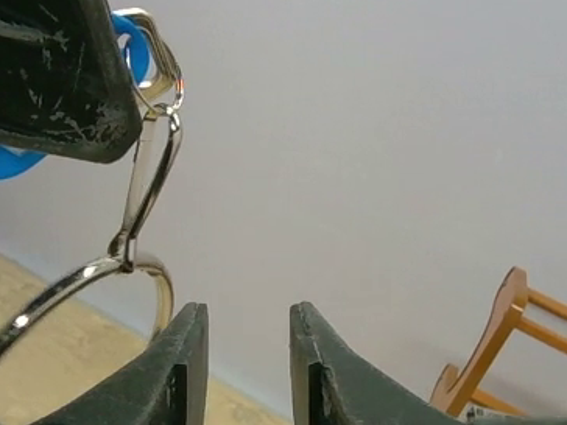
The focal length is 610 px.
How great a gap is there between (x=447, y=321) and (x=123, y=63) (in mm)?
652

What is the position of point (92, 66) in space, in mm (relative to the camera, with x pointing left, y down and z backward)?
(34, -26, -107)

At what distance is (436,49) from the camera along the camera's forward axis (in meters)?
0.665

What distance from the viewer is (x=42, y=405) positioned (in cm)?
61.4

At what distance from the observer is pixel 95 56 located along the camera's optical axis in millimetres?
106

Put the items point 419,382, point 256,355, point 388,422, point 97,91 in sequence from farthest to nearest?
1. point 256,355
2. point 419,382
3. point 97,91
4. point 388,422

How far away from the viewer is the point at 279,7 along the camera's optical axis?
2.336 feet

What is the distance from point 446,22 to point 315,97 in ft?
0.524

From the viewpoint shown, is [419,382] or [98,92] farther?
[419,382]

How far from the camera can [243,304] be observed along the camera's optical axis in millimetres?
786

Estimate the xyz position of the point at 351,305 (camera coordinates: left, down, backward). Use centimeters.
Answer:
(-8.1, 11.3, -74.0)

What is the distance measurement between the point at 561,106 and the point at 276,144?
1.011ft

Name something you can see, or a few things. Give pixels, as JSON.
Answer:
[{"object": "keyring", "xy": [64, 302]}, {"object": "silver clasp", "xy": [153, 172]}]

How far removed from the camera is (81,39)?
10.2 centimetres

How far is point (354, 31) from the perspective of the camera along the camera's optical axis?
2.263ft

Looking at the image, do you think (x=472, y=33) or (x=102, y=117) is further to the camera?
(x=472, y=33)

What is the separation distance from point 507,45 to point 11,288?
2.191 ft

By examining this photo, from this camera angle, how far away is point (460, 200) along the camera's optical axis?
2.238 feet
